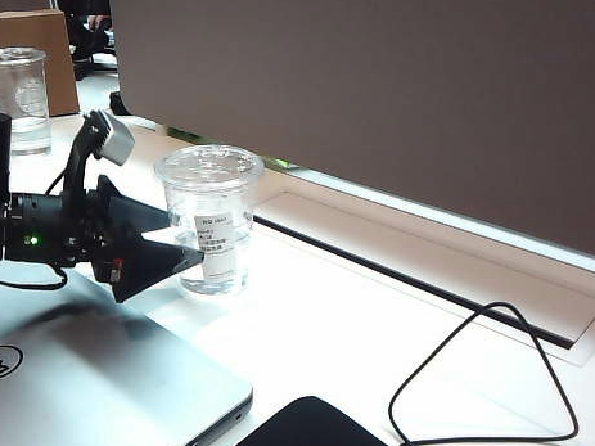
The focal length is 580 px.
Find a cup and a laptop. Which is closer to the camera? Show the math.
Cup: at (210, 180), depth ≈ 47.9 cm
Laptop: at (64, 381), depth ≈ 41.3 cm
Compare the depths: 41.3 < 47.9
Answer: laptop
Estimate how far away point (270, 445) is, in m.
0.37
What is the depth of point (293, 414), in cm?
39.6
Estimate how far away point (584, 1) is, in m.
0.47
